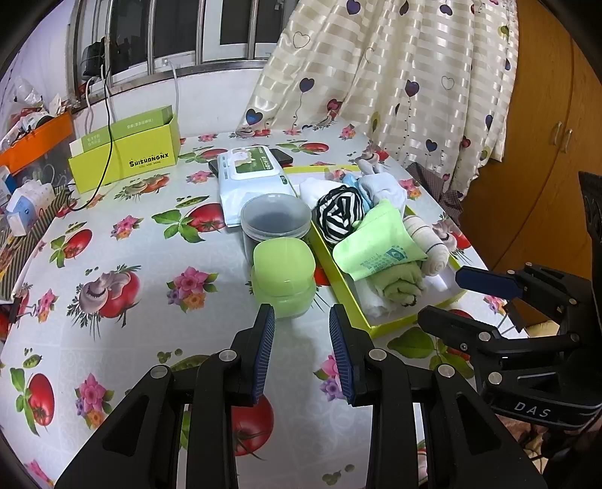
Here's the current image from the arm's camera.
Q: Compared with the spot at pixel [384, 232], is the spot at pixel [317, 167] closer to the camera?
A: No
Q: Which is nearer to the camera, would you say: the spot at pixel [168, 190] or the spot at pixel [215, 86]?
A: I'd say the spot at pixel [168, 190].
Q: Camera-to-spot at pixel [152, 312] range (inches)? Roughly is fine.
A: Estimated at 8 inches.
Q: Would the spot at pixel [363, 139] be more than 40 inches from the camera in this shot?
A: No
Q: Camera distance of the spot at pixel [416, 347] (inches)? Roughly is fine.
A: That's 8 inches.
